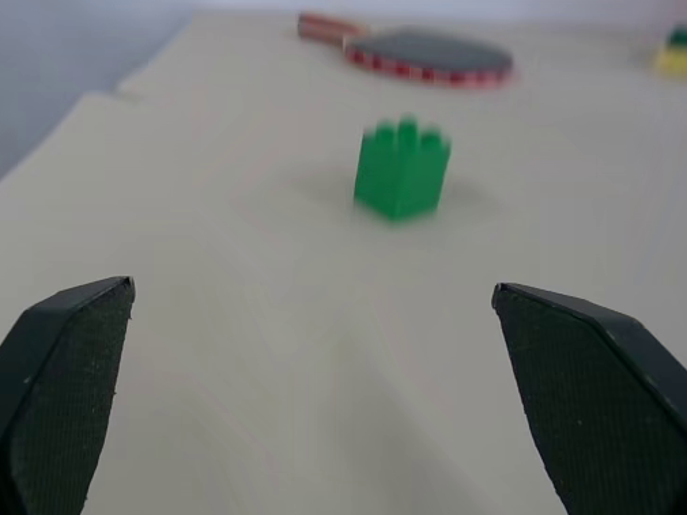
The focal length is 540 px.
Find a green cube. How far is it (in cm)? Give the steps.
Pixel: (404, 161)
Edges: (359, 159), (443, 178)
Apparent size = √((443 - 359)² + (178 - 159)²) = 86 px
Actual size ≈ 4.1 cm
Distance from the camera = focal length × actual size / apparent size = 540 × 4.1 / 86 = 25.7 cm
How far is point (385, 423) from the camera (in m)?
0.148
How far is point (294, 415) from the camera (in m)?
0.150
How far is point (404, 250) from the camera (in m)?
0.227
